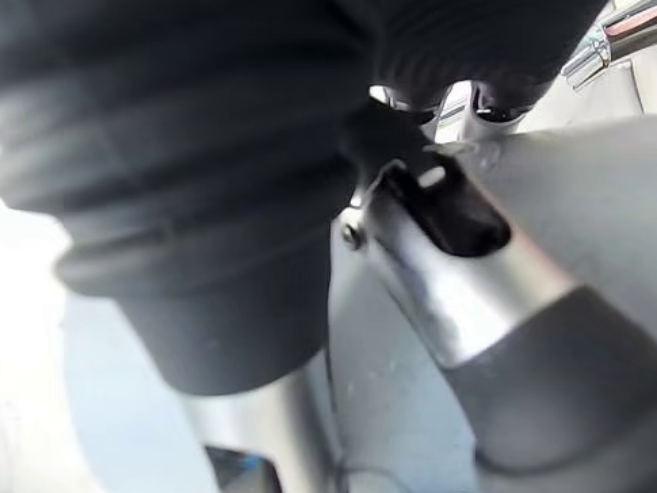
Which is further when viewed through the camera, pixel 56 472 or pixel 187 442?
pixel 56 472

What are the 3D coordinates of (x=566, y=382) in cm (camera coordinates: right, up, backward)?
(4.0, -2.3, -6.9)

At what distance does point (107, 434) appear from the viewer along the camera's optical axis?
87mm

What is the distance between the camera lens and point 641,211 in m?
0.086

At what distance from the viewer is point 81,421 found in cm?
8.9

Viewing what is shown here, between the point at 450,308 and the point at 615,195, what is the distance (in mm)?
48

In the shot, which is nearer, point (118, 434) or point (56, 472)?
point (118, 434)

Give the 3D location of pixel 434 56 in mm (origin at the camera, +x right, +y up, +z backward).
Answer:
(20, 35, -79)

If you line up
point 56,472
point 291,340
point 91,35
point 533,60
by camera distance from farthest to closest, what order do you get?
point 56,472, point 533,60, point 291,340, point 91,35

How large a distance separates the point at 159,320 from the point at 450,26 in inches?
2.59

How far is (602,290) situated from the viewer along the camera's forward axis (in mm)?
80

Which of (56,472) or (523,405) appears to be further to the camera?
(56,472)

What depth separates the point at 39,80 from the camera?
0.043 metres

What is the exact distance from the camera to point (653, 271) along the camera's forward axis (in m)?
0.081

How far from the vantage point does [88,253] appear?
0.053 metres

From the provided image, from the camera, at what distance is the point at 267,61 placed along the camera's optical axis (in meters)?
0.048

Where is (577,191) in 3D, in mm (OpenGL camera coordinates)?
(54, 12, -91)

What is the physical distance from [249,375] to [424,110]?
77 mm

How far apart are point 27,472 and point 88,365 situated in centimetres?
91.7

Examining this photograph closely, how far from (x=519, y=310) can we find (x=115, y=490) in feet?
0.310

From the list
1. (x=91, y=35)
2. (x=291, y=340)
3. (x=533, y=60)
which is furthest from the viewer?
(x=533, y=60)

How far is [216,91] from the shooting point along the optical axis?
0.046 metres

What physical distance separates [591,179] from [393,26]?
56mm
